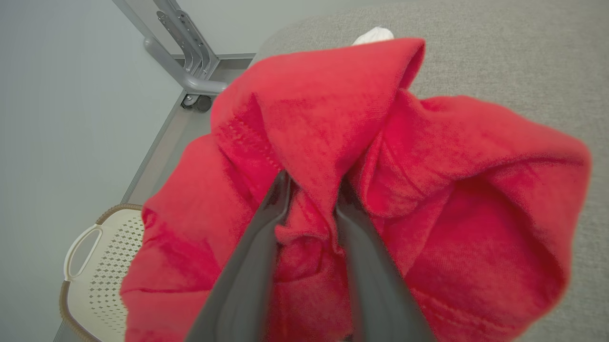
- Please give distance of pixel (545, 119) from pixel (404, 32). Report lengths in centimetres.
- Approximately 15.4 cm.
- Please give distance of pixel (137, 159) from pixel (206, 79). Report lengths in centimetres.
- Approximately 33.3 cm.
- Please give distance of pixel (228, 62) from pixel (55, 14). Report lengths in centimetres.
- Approximately 46.1 cm.
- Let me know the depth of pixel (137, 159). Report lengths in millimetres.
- Approximately 595 mm.
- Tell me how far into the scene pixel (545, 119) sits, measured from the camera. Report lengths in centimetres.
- Approximately 15.8 cm.
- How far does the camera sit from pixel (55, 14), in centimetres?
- Approximately 40.4 cm.
